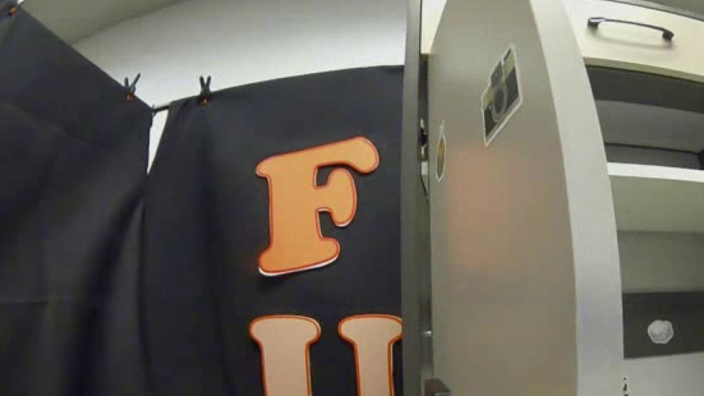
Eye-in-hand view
the surface at x=127, y=291 vs the surface at x=337, y=84 nearer: The surface at x=127, y=291.
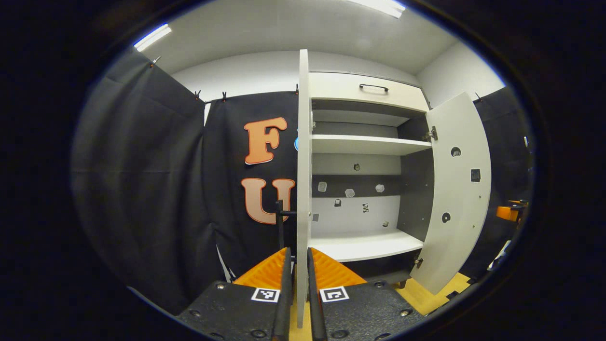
the surface at x=179, y=129 vs the surface at x=199, y=206 nearer: The surface at x=179, y=129.
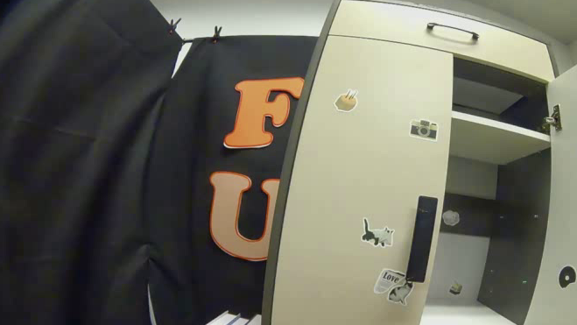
the surface at x=388, y=228 vs the surface at x=210, y=156 nearer: The surface at x=388, y=228.
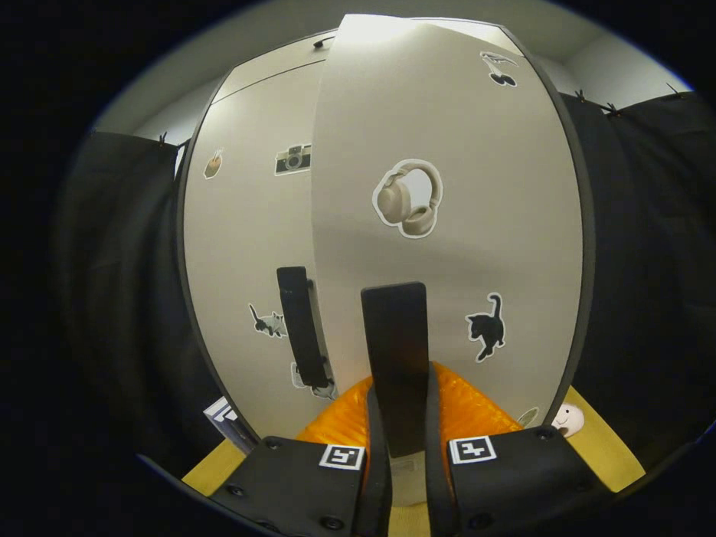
the surface at x=239, y=360 vs the surface at x=544, y=218 nearer: The surface at x=544, y=218.
